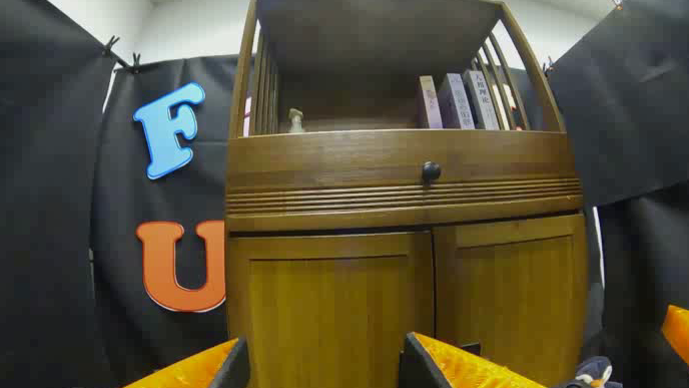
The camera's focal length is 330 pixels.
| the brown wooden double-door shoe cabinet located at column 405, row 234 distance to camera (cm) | 39.8 |
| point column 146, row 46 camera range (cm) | 161.6 |
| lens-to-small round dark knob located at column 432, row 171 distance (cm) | 40.8 |
